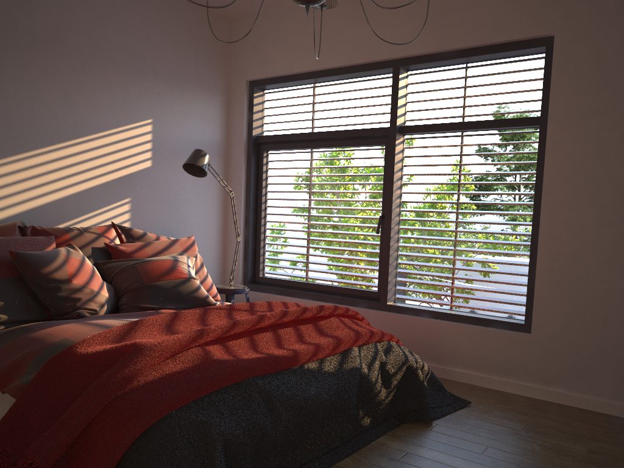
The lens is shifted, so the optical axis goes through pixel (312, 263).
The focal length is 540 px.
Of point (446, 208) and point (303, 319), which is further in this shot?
point (446, 208)

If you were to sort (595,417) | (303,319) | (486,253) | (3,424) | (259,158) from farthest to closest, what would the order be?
(259,158)
(486,253)
(595,417)
(303,319)
(3,424)

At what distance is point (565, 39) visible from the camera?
3.37 m

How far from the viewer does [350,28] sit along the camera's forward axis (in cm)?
426

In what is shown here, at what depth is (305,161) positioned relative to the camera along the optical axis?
4.80 m

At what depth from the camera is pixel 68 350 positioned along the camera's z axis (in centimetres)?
225

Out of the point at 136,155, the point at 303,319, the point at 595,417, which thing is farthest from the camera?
the point at 136,155

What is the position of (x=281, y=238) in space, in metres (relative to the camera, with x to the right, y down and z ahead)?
(-0.29, -0.23, 5.00)

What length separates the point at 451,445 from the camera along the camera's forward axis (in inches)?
109

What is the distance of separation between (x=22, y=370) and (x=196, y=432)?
1.03m

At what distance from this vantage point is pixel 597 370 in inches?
132

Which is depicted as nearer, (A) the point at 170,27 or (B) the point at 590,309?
(B) the point at 590,309

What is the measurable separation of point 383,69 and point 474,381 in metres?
2.44

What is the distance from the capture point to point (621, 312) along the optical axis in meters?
3.26

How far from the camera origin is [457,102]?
156 inches

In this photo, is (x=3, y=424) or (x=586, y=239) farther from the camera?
(x=586, y=239)

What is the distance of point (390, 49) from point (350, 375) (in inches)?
103

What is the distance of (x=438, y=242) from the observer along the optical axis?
162 inches

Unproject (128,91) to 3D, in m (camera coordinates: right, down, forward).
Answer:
(-1.42, -1.33, 4.17)

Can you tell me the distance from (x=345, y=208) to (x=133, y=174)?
5.71ft

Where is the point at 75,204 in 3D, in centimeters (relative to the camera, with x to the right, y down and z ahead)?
(-171, -43, 390)

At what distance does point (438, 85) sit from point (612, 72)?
1.20 m

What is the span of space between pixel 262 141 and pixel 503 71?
2.18m
